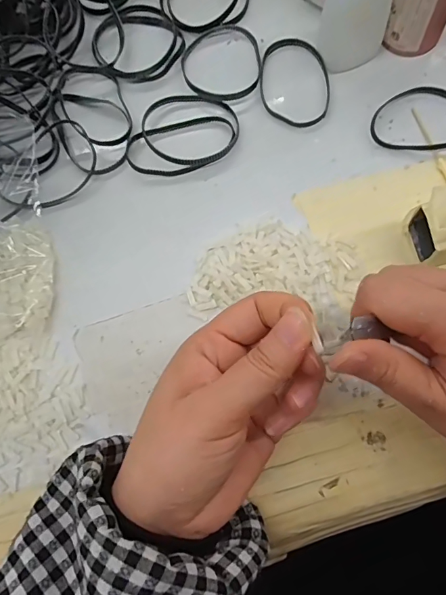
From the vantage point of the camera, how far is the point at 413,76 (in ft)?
0.972

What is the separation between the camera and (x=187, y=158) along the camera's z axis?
286 millimetres

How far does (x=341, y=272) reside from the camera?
25.9cm

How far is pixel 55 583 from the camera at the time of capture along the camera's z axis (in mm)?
180

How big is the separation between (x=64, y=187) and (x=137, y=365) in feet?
0.427

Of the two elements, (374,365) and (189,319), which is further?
(189,319)

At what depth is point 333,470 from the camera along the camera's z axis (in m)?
0.230

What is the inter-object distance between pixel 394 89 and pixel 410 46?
29 mm

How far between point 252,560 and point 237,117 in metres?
0.266

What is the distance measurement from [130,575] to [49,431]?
123mm

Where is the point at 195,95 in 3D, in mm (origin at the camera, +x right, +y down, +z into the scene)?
(-18, -138, 300)

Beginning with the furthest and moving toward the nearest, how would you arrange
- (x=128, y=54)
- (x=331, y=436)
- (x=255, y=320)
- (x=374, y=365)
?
(x=128, y=54)
(x=331, y=436)
(x=255, y=320)
(x=374, y=365)

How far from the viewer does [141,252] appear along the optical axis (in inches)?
11.06

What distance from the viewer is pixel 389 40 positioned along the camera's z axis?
296mm

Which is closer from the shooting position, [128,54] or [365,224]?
[365,224]

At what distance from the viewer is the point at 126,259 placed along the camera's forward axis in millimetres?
280

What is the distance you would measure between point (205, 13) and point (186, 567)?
0.346m

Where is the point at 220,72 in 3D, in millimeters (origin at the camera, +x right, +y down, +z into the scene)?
(-1, -156, 305)

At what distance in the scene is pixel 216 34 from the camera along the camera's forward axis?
316mm

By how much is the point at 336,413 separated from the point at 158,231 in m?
0.162

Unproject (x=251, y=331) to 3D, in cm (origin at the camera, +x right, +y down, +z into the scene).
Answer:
(1.4, 1.6, 19.9)

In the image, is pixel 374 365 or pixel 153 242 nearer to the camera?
pixel 374 365

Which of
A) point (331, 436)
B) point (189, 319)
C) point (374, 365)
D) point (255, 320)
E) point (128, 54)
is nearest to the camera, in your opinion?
point (374, 365)
